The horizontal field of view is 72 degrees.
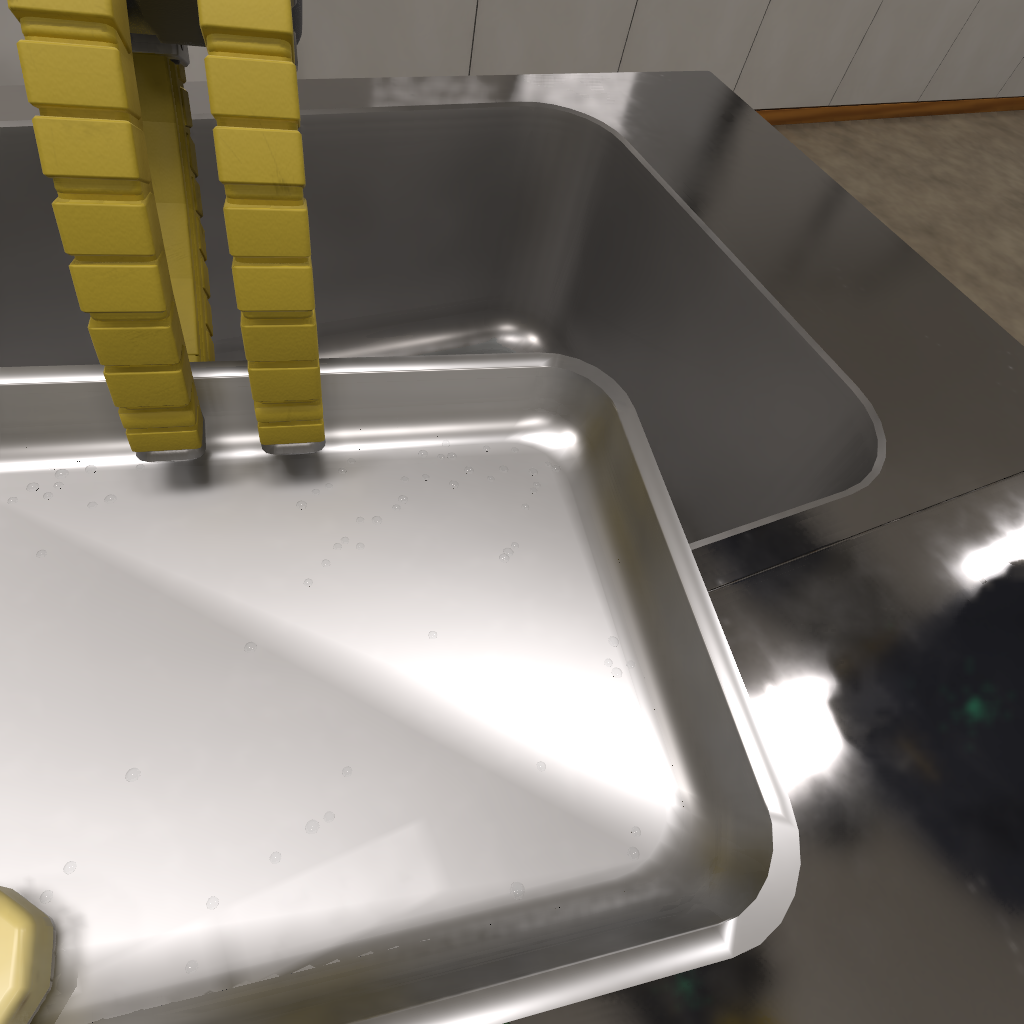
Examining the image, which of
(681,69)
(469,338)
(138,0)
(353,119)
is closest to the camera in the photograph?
(138,0)

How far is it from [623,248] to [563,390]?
267 millimetres

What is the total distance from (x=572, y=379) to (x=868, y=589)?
136mm

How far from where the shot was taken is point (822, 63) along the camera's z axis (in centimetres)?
226.2

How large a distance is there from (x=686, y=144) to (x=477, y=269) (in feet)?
0.527

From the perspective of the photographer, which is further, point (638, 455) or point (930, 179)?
point (930, 179)

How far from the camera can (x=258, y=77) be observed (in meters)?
0.130

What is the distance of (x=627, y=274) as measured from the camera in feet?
1.456

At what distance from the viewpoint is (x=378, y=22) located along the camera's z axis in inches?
63.55

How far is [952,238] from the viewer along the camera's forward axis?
213.8cm

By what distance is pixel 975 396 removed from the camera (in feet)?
1.089

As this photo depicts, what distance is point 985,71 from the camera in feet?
8.602

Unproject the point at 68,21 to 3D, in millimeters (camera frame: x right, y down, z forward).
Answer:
(-77, -85, 121)

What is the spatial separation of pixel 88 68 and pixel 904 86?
315.4 centimetres

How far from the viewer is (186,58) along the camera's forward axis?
0.197 meters

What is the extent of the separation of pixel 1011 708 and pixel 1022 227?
2.708 m

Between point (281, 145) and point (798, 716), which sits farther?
point (798, 716)

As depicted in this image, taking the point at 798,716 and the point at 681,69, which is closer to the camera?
the point at 798,716

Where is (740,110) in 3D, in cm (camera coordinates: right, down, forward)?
(15.5, -27.2, 47.3)

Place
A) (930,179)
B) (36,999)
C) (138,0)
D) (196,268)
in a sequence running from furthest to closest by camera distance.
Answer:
1. (930,179)
2. (196,268)
3. (138,0)
4. (36,999)

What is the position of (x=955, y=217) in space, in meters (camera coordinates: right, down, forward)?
(1.412, -0.938, 2.224)

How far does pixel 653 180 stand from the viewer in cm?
40.3

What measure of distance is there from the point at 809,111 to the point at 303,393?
2.822 meters
